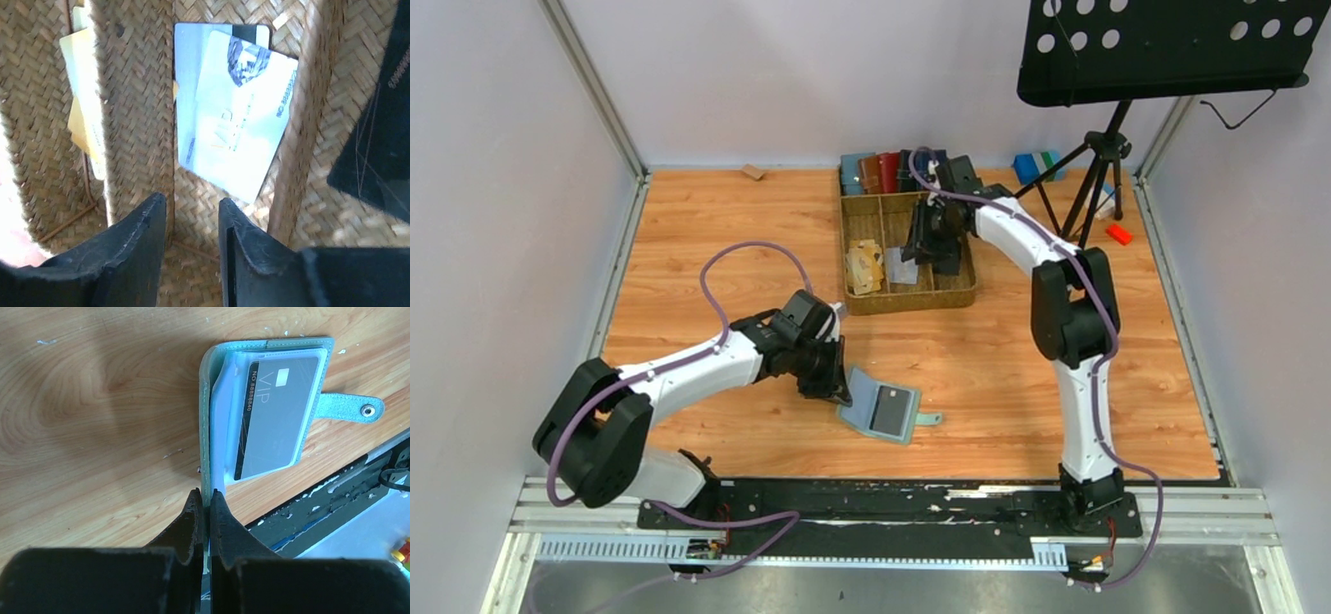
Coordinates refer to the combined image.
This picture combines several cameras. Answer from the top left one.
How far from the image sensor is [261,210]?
19.6 cm

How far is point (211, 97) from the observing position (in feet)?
0.593

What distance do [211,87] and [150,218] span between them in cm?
8.7

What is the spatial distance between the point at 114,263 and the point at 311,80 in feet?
0.272

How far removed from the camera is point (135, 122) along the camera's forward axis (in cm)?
16.9

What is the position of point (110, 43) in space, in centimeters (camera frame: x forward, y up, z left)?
(14.0, 4.7, 4.0)

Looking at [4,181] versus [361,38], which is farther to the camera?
[4,181]

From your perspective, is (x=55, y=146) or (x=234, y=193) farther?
(x=55, y=146)

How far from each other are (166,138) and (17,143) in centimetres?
9.3

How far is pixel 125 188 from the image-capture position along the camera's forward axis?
176 millimetres

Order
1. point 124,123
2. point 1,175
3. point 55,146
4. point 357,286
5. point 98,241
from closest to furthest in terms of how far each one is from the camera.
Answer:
point 357,286, point 98,241, point 124,123, point 55,146, point 1,175

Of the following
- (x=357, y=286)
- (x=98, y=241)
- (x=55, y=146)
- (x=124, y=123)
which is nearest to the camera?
(x=357, y=286)

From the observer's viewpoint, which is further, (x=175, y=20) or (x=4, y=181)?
(x=4, y=181)

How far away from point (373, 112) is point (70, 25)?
187 mm

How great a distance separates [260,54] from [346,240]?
111 millimetres

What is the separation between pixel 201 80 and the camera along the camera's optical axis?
0.181 metres

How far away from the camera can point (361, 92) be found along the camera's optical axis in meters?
0.146

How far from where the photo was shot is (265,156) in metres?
0.178

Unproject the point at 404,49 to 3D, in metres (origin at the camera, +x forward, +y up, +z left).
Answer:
(0.132, 0.042, -0.081)

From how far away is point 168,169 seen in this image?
8.32 inches

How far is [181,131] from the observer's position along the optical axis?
199mm

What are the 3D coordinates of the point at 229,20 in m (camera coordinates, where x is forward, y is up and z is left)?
(0.163, 0.067, -0.012)

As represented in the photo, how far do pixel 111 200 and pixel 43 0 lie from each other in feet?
0.424
